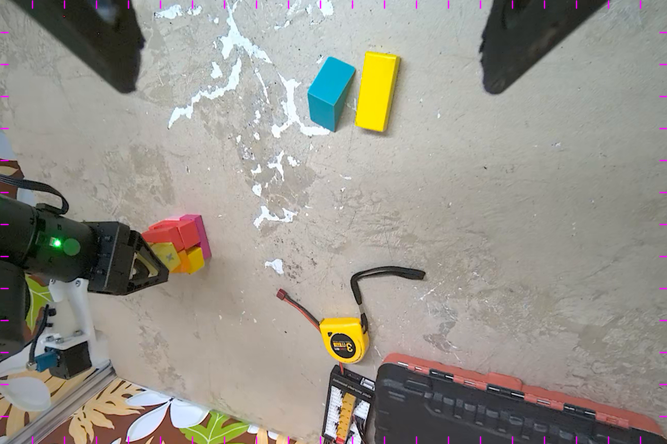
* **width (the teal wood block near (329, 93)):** 3.6 cm.
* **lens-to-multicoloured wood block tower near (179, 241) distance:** 46.2 cm.
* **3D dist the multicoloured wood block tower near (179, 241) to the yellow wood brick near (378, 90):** 30.3 cm.
